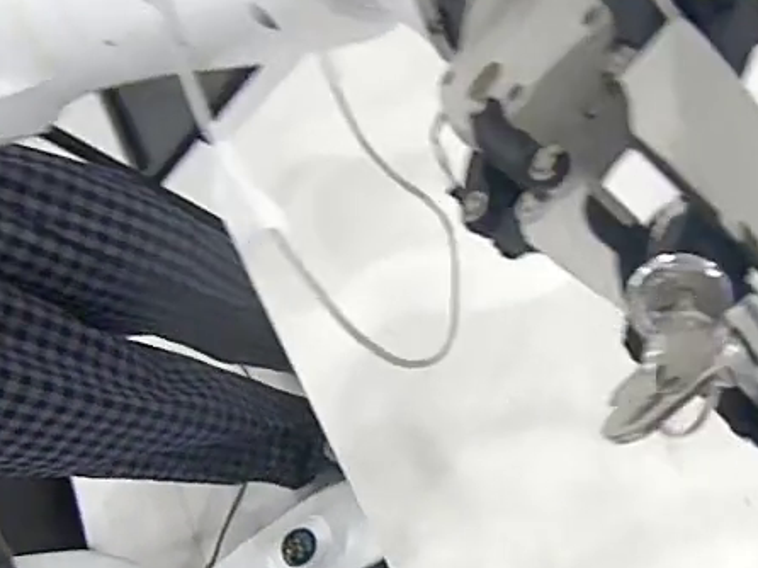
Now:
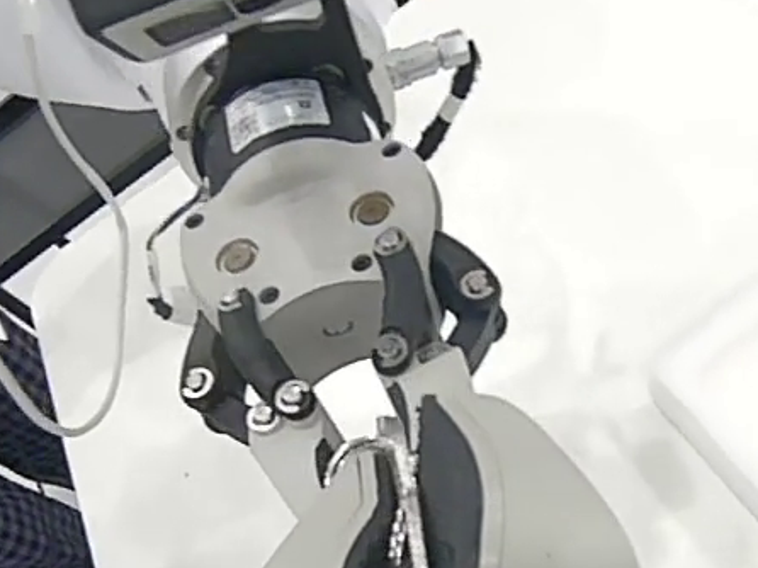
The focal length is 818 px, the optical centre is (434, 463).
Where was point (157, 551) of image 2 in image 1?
[374, 396]
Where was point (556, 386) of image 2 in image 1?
hidden
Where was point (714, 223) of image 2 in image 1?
out of view
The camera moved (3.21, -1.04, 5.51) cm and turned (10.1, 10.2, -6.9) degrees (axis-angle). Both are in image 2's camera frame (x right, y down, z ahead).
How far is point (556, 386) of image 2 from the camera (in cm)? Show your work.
In image 1: hidden, so can't triangulate
Estimated depth ≈ 49.2 cm
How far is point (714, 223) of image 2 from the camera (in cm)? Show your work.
In image 1: out of view, so can't triangulate
Estimated depth ≈ 49.0 cm
